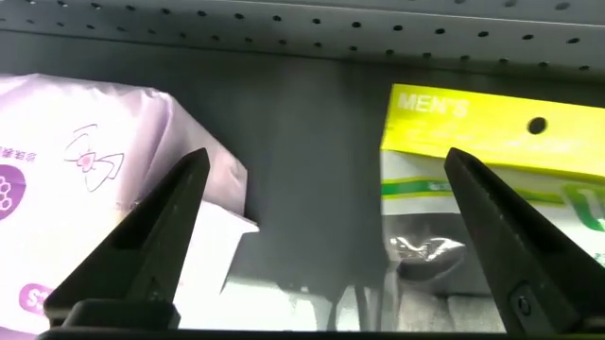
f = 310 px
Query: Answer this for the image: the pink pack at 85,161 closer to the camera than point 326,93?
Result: yes
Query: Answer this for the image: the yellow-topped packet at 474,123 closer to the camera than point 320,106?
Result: yes
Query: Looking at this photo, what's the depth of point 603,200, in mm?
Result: 157 millimetres
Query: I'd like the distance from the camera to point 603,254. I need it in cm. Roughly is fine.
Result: 14 centimetres
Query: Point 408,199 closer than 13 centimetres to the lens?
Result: no
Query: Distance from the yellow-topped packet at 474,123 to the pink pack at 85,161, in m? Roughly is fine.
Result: 0.19 metres
